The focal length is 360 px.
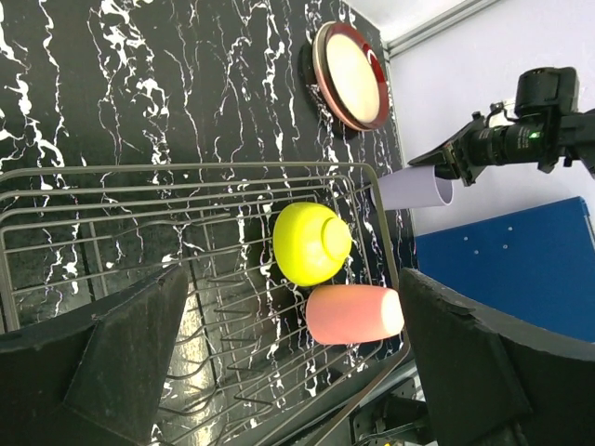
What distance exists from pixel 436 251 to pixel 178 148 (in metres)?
0.580

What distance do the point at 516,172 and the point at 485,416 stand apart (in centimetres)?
78.5

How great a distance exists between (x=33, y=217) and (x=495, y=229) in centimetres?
71.7

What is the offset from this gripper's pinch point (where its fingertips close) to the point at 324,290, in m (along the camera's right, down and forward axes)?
(0.035, 0.063, 0.318)

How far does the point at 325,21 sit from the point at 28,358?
0.742 m

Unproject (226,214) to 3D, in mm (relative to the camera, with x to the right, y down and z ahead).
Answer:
(-86, -15, 432)

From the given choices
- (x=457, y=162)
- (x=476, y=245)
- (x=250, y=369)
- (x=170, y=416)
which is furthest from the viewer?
(x=476, y=245)

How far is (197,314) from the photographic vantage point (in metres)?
0.381

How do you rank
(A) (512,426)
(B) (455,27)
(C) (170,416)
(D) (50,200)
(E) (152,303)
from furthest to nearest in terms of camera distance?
(B) (455,27)
(C) (170,416)
(D) (50,200)
(E) (152,303)
(A) (512,426)

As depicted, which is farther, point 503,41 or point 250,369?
point 503,41

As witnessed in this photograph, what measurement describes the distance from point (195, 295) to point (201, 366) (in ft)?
0.242

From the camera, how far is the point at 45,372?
0.210 ft

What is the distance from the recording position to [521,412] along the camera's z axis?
0.227 ft

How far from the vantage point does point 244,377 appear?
0.411 metres

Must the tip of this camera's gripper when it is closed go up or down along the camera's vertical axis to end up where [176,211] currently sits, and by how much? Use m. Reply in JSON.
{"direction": "up", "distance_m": 0.035}

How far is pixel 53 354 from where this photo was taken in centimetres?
6.6

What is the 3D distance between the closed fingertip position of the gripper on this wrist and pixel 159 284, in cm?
5.4

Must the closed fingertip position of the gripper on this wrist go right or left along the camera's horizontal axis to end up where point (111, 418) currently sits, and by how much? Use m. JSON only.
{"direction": "left", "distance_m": 0.044}

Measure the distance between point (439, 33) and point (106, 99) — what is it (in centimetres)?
78.9

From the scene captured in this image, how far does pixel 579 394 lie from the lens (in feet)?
0.183

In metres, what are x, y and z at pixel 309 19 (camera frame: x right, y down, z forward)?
(0.018, -0.363, 0.633)

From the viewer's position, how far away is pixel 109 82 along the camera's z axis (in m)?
0.355

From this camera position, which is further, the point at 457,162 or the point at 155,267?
the point at 457,162

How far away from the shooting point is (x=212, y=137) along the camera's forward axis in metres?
0.436

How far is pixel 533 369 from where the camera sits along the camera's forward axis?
0.066 metres

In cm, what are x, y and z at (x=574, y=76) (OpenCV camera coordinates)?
(33.5, -18.2, 43.6)

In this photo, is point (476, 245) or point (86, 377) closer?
point (86, 377)
